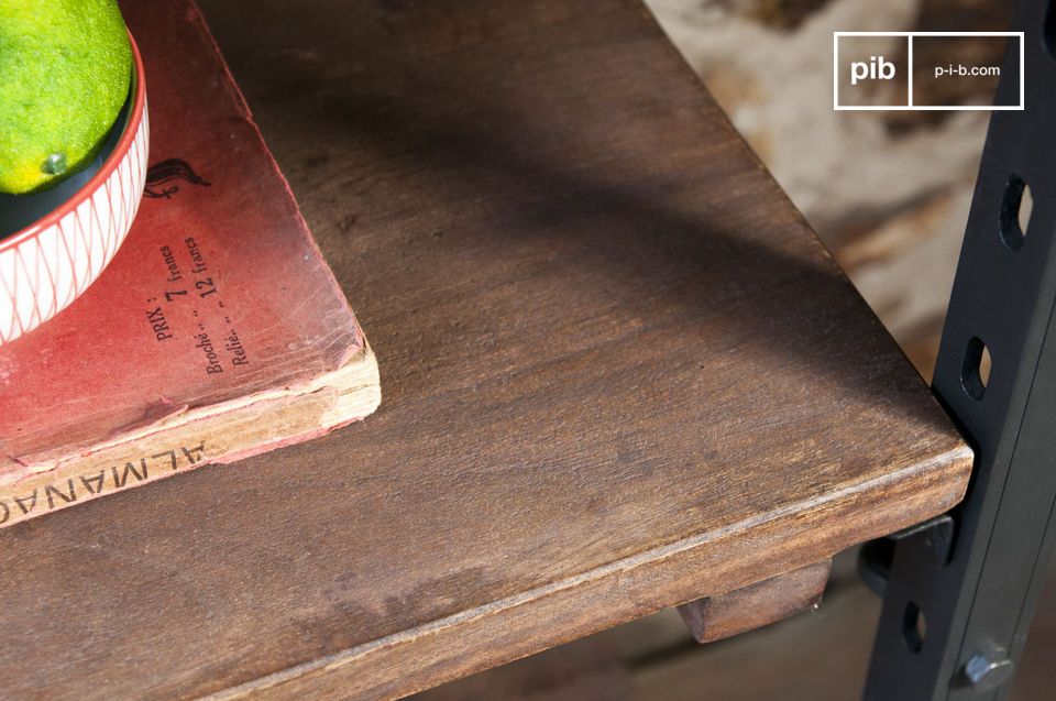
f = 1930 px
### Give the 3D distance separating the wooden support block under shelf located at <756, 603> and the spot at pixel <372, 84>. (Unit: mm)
Straight-line distance, the wooden support block under shelf located at <756, 603> to the spot at pixel <372, 84>: 262 mm.

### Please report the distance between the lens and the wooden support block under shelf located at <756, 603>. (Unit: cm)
In this image, the depth of the wooden support block under shelf located at <756, 603> is roughly 69.4 cm.

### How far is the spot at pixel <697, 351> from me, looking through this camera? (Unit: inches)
The camera sees the spot at pixel <697, 351> at a depth of 26.8 in.

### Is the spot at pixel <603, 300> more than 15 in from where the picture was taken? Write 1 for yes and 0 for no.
1

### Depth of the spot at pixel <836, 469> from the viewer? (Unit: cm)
The camera sees the spot at pixel <836, 469> at a depth of 64.6 cm.

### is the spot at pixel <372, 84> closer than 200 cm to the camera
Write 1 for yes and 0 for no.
1

